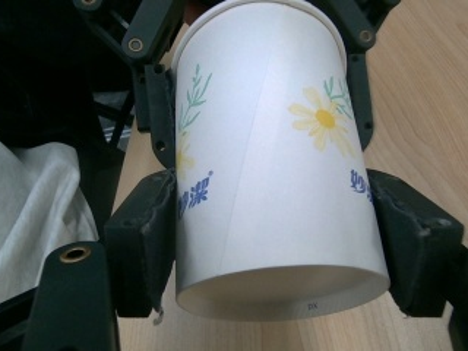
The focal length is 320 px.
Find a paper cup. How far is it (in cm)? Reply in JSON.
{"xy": [280, 261], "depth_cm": 5.9}
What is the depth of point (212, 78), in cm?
8.3
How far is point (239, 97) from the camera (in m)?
0.077
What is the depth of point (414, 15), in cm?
34.8
